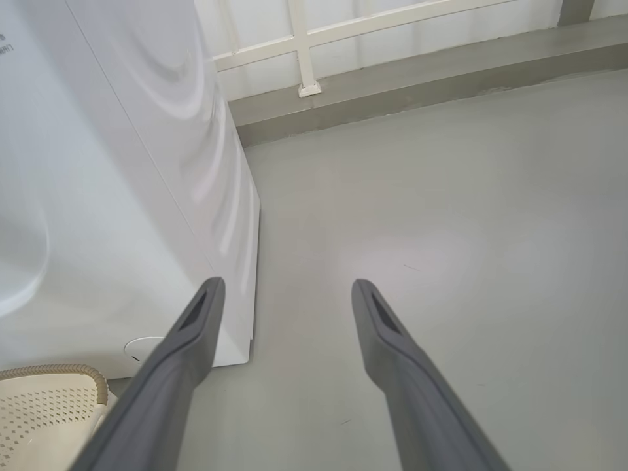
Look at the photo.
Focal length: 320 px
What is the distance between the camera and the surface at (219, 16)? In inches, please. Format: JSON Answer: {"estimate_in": 32.3}
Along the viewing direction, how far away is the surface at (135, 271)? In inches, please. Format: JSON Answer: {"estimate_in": 11.7}
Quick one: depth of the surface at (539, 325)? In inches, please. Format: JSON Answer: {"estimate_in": 17.5}
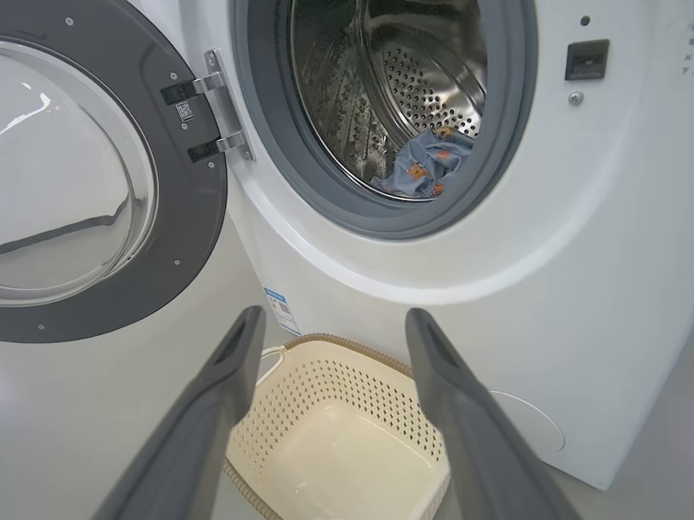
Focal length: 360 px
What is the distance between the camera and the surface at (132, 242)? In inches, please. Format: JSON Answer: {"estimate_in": 17.2}
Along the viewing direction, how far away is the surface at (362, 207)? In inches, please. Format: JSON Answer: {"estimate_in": 16.9}
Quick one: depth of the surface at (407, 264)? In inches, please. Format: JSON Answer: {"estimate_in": 15.9}
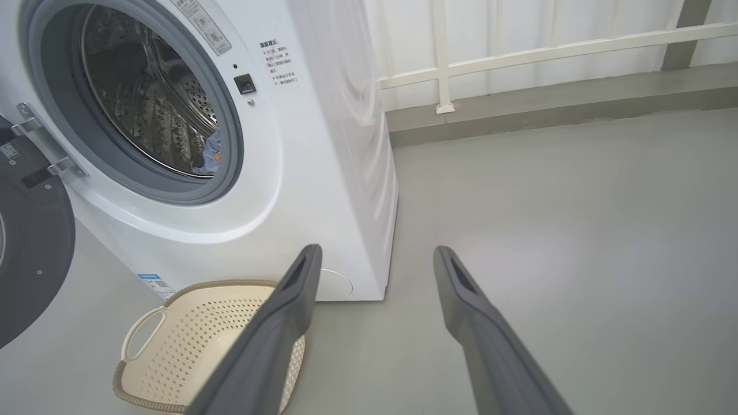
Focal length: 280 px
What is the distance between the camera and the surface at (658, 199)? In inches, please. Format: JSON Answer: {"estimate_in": 23.8}
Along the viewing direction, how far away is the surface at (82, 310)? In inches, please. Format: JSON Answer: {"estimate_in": 30.5}
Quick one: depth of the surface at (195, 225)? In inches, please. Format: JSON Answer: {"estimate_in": 20.2}
